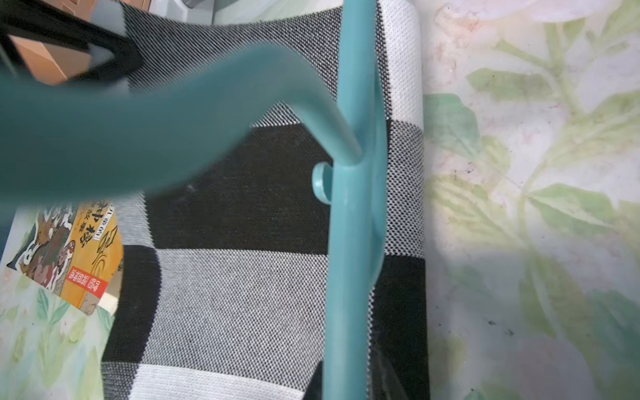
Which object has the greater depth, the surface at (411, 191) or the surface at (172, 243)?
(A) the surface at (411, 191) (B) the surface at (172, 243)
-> B
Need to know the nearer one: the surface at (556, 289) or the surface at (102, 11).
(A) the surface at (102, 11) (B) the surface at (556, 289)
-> B
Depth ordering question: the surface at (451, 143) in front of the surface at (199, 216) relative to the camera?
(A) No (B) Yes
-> B
